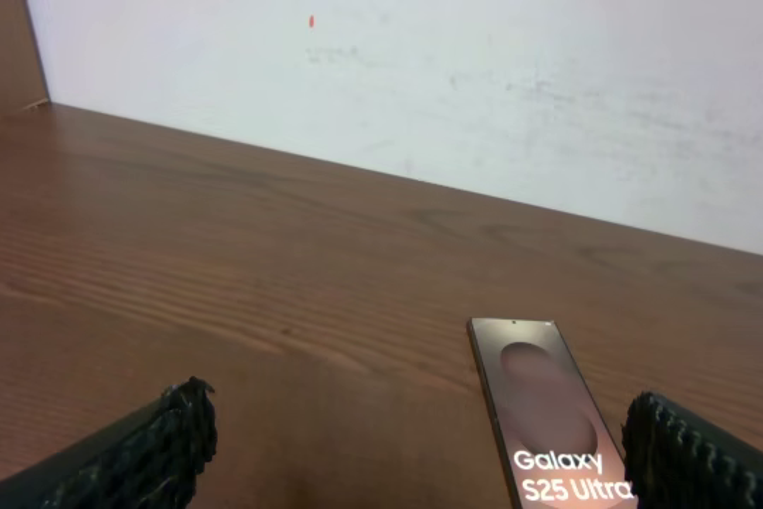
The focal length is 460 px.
- left or right to line up w/ the phone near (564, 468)?
- Right
- 0.055 m forward along the gripper axis — would that still leave it short of the phone?
- Yep
